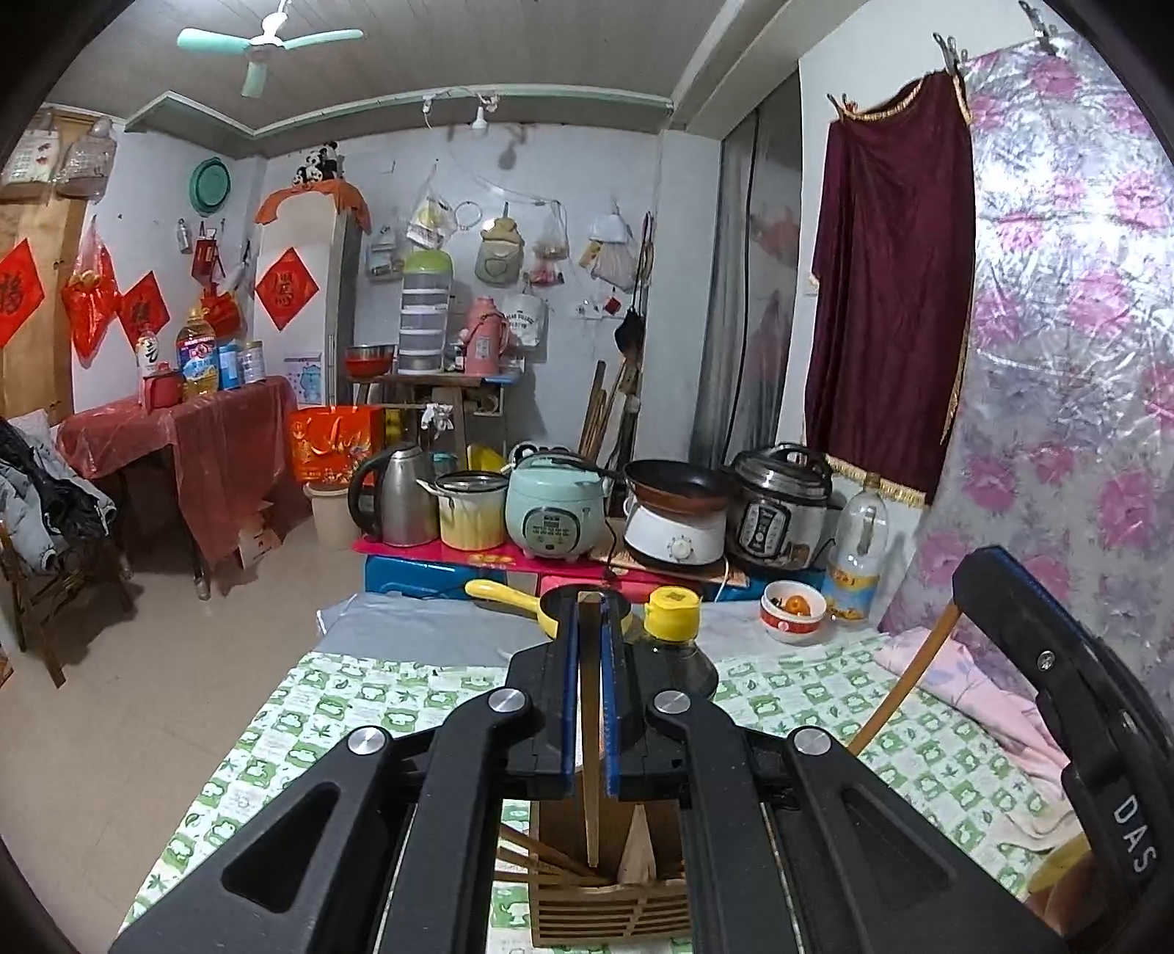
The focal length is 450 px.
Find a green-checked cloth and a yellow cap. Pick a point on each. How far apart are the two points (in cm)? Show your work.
Green-checked cloth: pixel (931, 753), depth ≈ 39.1 cm
Yellow cap: pixel (674, 607), depth ≈ 25.9 cm
Difference in the image plane ≈ 47.8 cm
Depth difference = 39.1 − 25.9 = 13.2 cm
Straight-line distance = √(difference in the image plane² + depth difference²) = √(47.8² + 13.2²) = 49.6 cm
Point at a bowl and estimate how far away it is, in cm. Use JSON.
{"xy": [789, 627], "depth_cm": 67.4}
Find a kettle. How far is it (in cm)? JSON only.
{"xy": [401, 514], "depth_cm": 95.2}
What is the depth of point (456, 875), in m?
0.04
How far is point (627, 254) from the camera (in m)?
2.13
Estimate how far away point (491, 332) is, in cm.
193.9
